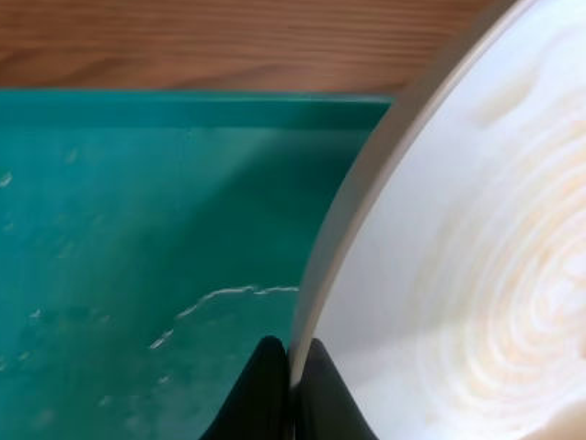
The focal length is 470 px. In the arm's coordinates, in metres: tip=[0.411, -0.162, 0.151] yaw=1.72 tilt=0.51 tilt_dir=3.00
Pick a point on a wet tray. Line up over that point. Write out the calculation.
Wet tray: at (46, 225)
Spot straight below the gripper: (243, 267)
Error right in the image ≈ -0.099 m
Error up in the image ≈ 0.022 m
Image right, in the arm's axes = (cos(yaw), sin(yaw)) = (cos(1.72), sin(1.72)) = (-0.149, 0.989)
Image up, in the arm's axes = (-sin(yaw), cos(yaw)) = (-0.989, -0.149)
Move = error right × image right + error up × image up = -0.099 × (-0.149, 0.989) + 0.022 × (-0.989, -0.149) = (-0.007, -0.101) m
Goal = tip + move = (0.411, -0.162) + (-0.007, -0.101) = (0.404, -0.263) m
Length of the move = √((-0.007)² + (-0.101)²) = 0.101 m
Lined up already (within 0.02 m)? 0.101 ≥ 0.02, so no
